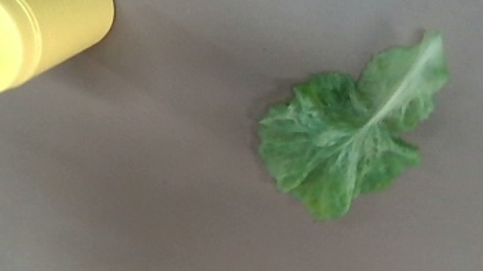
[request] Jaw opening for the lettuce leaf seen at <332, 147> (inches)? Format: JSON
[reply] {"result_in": 3.9}
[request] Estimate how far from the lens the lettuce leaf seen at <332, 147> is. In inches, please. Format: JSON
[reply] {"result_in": 17.0}
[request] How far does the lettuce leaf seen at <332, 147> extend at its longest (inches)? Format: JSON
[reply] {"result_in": 6.0}
